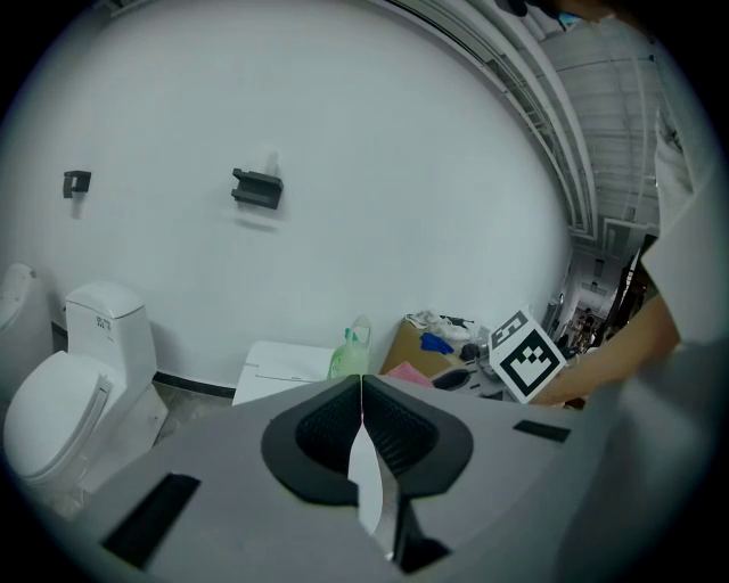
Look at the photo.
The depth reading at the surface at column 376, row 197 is 66.9 cm.
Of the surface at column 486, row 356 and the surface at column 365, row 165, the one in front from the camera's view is the surface at column 486, row 356.
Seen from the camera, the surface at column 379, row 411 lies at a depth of 8.1 cm.
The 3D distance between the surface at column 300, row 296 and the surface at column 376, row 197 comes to 53.1 cm.
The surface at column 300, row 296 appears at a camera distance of 70.6 cm.
